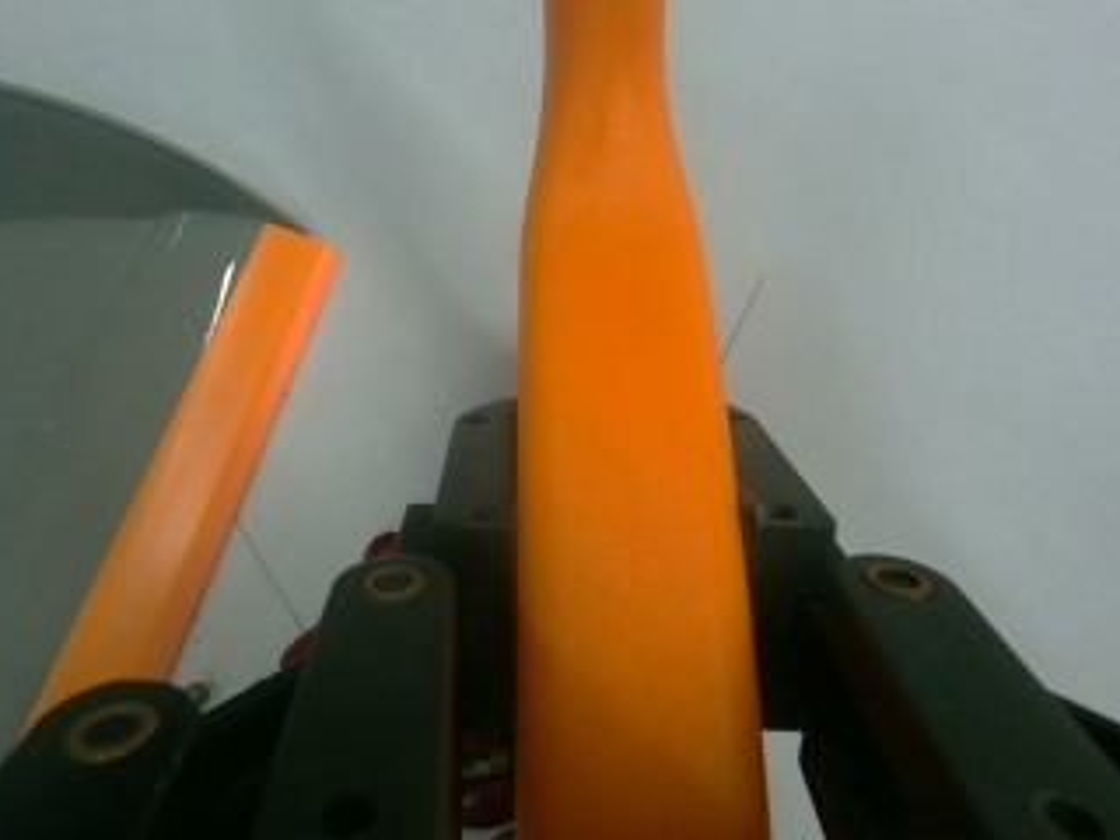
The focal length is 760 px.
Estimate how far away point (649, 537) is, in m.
0.076
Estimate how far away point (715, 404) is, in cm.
8.3
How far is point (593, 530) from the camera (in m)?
0.076
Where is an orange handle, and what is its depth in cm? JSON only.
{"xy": [638, 691], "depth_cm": 6.9}
